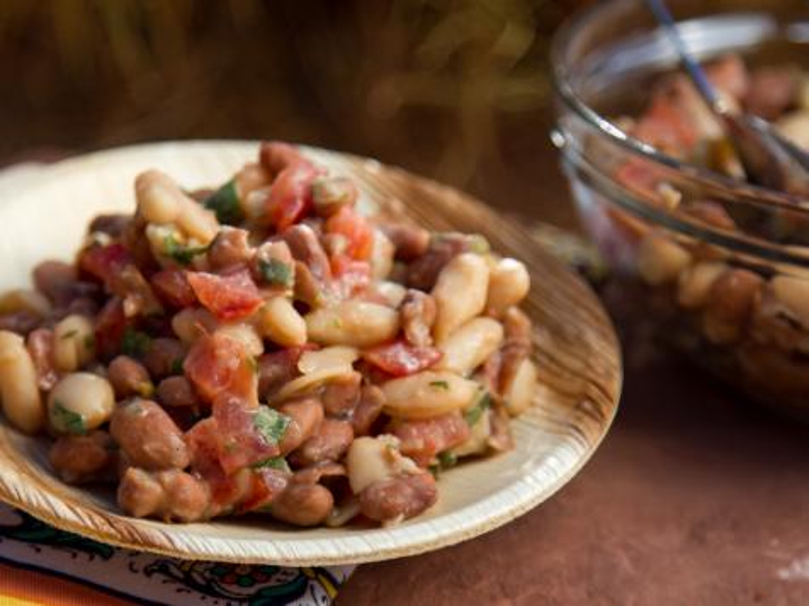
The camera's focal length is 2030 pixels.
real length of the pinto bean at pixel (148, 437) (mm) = 15
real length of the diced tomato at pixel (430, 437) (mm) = 12
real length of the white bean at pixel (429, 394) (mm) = 16
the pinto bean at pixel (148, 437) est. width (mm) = 10
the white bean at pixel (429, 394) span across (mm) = 8
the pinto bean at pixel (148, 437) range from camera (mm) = 332
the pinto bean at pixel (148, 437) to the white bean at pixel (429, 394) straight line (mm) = 48
